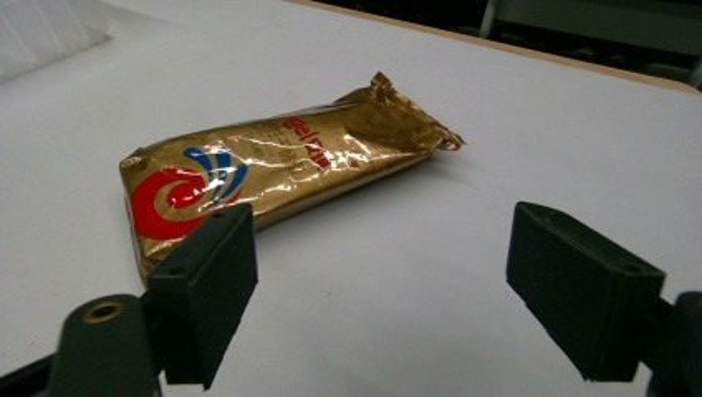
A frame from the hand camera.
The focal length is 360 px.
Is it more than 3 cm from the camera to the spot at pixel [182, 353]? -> Yes.
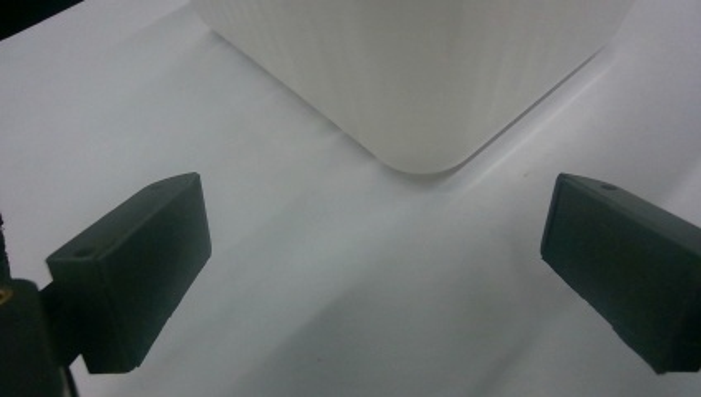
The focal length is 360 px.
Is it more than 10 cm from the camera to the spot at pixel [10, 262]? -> Yes.
